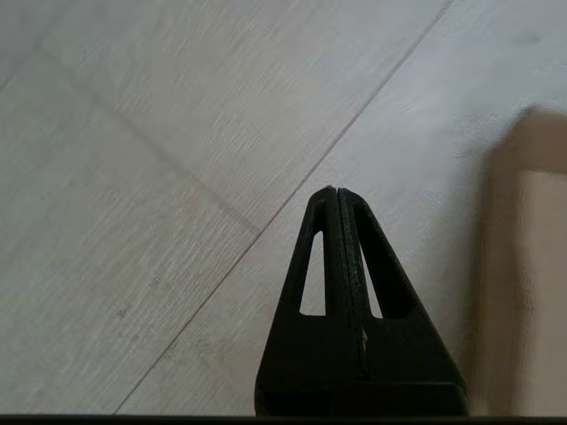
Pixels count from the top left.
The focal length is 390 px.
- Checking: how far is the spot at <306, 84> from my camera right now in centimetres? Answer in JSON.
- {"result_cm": 28.1}
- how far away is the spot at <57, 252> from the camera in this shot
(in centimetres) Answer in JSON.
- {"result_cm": 28.9}
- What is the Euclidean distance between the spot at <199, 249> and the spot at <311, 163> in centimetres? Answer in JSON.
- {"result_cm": 10.2}
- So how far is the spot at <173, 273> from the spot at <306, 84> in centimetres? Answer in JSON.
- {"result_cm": 16.9}
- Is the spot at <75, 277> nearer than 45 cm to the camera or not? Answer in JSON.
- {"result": true}
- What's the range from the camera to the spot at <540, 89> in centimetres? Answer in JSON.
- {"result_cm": 27.0}
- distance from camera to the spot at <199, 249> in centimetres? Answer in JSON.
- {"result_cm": 28.2}
